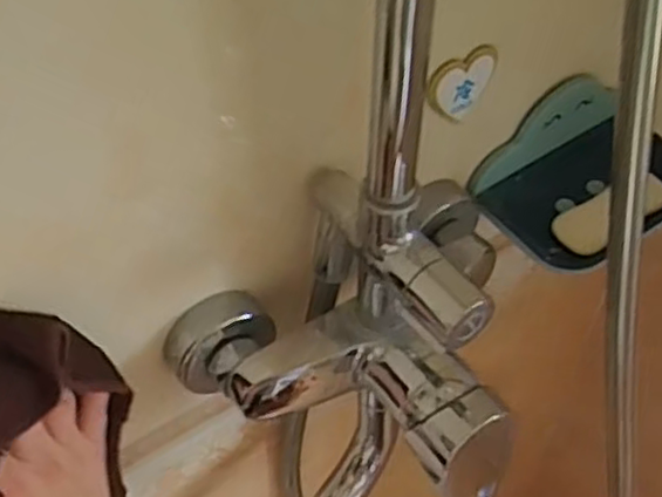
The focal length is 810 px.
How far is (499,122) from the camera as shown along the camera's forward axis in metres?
0.50

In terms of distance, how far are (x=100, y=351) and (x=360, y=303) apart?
0.13 metres

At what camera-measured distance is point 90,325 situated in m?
0.38

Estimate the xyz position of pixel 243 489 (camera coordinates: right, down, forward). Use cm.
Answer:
(-6.5, 17.9, 60.2)

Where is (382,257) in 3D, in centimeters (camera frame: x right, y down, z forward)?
(2.4, 0.4, 37.2)

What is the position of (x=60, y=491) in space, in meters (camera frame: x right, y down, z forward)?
(-0.127, 0.114, 0.384)

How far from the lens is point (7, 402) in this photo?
1.130 feet

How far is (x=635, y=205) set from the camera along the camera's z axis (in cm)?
34.6

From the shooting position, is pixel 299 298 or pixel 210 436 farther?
pixel 210 436

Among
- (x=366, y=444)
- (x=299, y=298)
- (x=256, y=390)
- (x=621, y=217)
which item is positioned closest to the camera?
(x=621, y=217)

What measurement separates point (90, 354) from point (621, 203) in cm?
25.6

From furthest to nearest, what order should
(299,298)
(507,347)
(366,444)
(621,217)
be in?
(507,347) > (366,444) > (299,298) > (621,217)

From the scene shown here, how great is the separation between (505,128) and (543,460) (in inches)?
28.40

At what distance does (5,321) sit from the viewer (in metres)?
0.35

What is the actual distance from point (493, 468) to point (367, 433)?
0.58m

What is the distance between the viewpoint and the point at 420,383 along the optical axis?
1.345 feet

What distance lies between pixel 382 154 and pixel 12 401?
0.619 ft

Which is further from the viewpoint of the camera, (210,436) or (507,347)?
(507,347)

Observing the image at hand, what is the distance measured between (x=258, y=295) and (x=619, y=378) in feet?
0.65

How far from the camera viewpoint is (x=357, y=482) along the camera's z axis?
524 millimetres

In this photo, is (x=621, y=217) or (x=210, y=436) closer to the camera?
(x=621, y=217)

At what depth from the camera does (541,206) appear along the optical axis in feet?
1.70

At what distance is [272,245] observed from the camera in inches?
17.04
